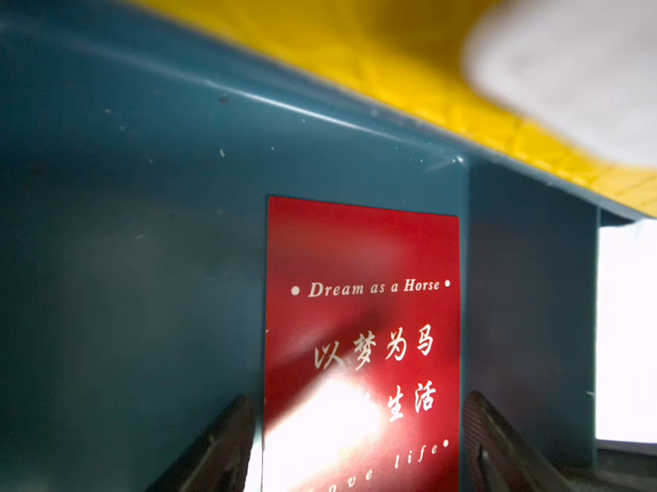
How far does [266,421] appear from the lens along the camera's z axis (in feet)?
0.328

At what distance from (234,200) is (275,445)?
3.26 inches

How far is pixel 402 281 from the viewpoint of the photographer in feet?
0.404

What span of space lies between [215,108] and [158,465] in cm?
10.6

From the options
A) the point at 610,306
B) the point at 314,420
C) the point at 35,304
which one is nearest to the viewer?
the point at 35,304

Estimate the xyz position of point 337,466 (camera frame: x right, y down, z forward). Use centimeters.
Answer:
(0.4, 8.3, 11.0)

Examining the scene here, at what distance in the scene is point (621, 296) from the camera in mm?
227

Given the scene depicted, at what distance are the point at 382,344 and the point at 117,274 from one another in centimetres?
9.7

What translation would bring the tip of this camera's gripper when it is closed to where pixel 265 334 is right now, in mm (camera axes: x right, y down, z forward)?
(-29, -21, 5)

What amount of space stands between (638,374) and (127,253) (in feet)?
1.319

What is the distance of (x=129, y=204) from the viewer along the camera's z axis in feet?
0.279

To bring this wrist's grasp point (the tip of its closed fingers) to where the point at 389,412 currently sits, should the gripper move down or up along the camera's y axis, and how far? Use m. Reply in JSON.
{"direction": "down", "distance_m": 0.018}

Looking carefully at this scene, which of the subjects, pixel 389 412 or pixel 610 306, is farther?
pixel 610 306

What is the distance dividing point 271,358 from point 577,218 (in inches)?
4.86

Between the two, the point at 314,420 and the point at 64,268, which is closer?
the point at 64,268

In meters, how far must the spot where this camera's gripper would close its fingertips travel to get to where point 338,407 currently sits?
0.019

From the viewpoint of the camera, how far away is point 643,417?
242 millimetres

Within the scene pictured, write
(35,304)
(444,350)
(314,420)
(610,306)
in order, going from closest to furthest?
(35,304)
(314,420)
(444,350)
(610,306)

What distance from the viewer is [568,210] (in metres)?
0.099

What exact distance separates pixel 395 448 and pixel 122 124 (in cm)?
15.2

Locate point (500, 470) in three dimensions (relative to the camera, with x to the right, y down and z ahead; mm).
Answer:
(44, 53, 66)

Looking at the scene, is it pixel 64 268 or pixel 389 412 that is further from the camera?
pixel 389 412

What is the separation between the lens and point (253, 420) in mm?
96

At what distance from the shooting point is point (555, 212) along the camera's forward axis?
10.3 cm

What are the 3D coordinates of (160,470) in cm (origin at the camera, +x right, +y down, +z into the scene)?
(-5.0, 6.4, 8.8)

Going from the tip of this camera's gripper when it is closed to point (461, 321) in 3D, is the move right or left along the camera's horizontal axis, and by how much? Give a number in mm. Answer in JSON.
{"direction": "right", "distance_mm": 61}

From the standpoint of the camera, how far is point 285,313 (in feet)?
0.336
